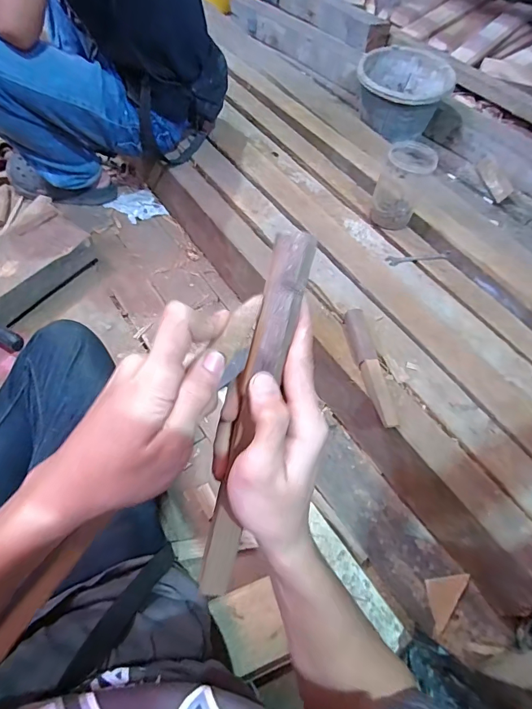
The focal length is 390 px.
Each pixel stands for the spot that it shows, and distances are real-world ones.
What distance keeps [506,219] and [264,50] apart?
1218 mm

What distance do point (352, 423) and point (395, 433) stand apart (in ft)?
0.344

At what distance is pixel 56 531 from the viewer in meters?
0.208

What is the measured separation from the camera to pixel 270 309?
227 mm

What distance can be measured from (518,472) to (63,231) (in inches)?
38.31

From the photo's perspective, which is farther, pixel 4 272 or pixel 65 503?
pixel 4 272

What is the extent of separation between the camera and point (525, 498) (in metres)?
0.574

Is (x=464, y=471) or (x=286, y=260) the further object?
(x=464, y=471)

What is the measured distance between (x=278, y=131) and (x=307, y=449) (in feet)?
3.804

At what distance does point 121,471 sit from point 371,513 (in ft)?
1.861

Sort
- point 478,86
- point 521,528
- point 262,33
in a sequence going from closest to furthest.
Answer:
point 521,528
point 478,86
point 262,33

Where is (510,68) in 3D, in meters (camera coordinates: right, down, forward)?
(0.988, -1.154, 1.566)

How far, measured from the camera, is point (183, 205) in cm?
95.3

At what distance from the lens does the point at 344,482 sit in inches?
26.99

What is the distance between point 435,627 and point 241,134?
3.874 feet

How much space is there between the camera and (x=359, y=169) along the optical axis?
1.112m

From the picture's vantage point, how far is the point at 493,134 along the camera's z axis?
1253 millimetres

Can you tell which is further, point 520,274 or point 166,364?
point 520,274

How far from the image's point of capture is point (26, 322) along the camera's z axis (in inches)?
33.07

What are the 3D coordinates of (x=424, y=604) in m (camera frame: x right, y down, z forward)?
(0.242, 0.382, 0.592)

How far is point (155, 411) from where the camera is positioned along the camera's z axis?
20.5 cm

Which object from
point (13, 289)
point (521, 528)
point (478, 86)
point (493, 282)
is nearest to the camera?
point (521, 528)

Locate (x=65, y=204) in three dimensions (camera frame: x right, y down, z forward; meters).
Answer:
(-0.533, -0.399, 1.030)
